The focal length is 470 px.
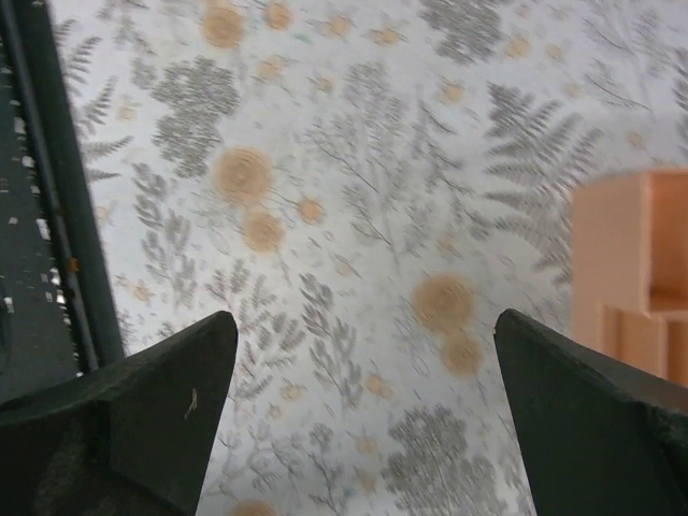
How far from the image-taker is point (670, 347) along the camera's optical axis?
1.024 feet

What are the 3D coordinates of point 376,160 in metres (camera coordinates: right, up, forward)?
(0.024, 0.070, 0.337)

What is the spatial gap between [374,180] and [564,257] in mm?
154

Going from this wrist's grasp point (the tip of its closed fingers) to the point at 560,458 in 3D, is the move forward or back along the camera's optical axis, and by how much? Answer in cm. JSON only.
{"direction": "back", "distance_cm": 5.3}

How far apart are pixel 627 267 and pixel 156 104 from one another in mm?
330

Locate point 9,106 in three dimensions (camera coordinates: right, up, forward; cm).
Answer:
(-23.5, 10.6, 33.7)

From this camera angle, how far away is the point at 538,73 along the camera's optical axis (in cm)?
33.3

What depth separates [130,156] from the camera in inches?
13.35

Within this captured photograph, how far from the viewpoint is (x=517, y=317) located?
0.428 ft

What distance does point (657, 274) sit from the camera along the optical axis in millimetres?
328

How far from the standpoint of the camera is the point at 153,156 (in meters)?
0.339

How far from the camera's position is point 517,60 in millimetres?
332

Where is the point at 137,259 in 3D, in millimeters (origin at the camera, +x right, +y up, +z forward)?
(-149, -1, 343)

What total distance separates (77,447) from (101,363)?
0.311 metres

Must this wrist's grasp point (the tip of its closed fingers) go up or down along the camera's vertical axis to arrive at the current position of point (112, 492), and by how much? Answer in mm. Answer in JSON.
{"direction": "down", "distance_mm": 20}

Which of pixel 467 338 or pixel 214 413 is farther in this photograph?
pixel 467 338

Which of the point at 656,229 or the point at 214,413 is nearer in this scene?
the point at 214,413

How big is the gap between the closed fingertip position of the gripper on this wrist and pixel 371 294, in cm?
19.4

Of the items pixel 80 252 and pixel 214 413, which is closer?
pixel 214 413

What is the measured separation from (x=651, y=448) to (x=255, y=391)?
31.1 centimetres

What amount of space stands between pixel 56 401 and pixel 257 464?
300 mm

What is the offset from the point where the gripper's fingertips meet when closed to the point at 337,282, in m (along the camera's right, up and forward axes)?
(-0.012, 0.002, 0.193)

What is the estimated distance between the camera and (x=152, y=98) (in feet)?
1.105

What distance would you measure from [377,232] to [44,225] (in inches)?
9.41

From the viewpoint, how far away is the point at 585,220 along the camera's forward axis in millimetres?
317
